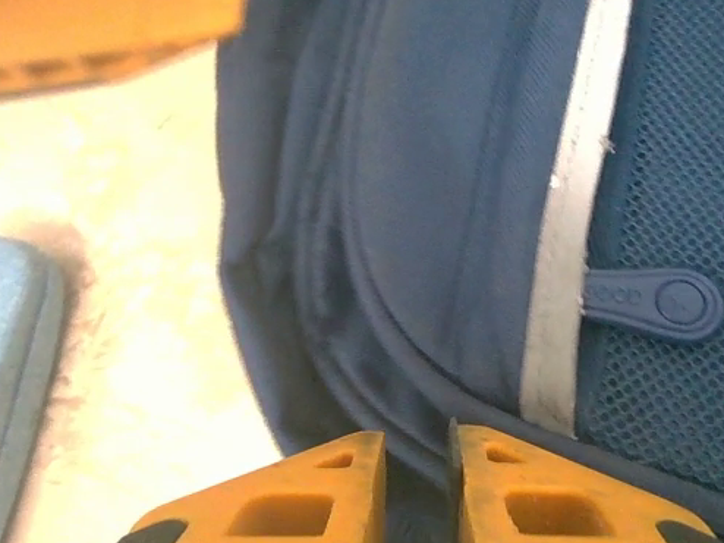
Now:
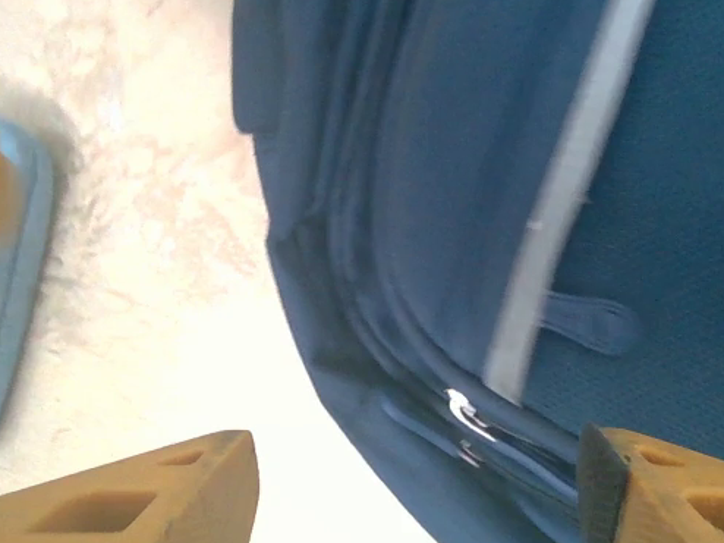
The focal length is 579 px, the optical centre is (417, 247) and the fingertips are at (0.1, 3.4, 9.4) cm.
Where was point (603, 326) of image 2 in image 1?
[672, 302]
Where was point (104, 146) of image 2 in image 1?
[116, 256]
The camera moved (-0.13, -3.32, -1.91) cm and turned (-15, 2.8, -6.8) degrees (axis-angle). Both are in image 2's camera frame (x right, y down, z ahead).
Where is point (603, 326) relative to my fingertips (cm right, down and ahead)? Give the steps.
Same point in image 1: (672, 302)
Lens distortion: small
Without the rotation = (672, 302) rotated by (15, -2.8, 6.8) degrees = (640, 178)
Disparity in y = 178 - 326 = -148 px
Pixels from centre = 178 - 247 = -69 px
Depth = (focal length * move down - pixels from centre * move ahead) / disparity = (579 * (-3.32) - (-69) * (-1.91)) / (-148) = (-1922.28 - 131.79) / (-148) = -2054.07 / (-148) = 13.9 cm
Right of the camera = (x - centre x) * depth / focal length = (603 - 417) * 13.9 / 579 = 4.5 cm
Down from the camera = (y - centre y) * depth / focal length = (326 - 247) * 13.9 / 579 = 1.9 cm
Offset = (right, down, depth) - fingertips = (4.5, 1.9, 13.9) - (0.1, 3.4, 9.4) = (4.4, -1.5, 4.5) cm
Would closing now pinch that exact spot? no
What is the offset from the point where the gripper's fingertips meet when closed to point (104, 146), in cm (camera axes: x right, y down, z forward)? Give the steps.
Same point in image 1: (116, 256)
Lens distortion: small
Without the rotation = (116, 256) rotated by (15, -2.8, 6.8) degrees = (76, 59)
Disparity in y = 59 - 146 = -87 px
Pixels from centre = 59 - 247 = -188 px
Depth = (focal length * move down - pixels from centre * move ahead) / disparity = (579 * (-3.32) - (-188) * (-1.91)) / (-87) = (-1922.28 - 359.08) / (-87) = -2281.36 / (-87) = 26.2 cm
Right of the camera = (x - centre x) * depth / focal length = (104 - 417) * 26.2 / 579 = -14.2 cm
Down from the camera = (y - centre y) * depth / focal length = (146 - 247) * 26.2 / 579 = -4.6 cm
Offset = (right, down, depth) - fingertips = (-14.2, -4.6, 26.2) - (0.1, 3.4, 9.4) = (-14.3, -8.0, 16.8) cm
Would closing now pinch that exact spot? no
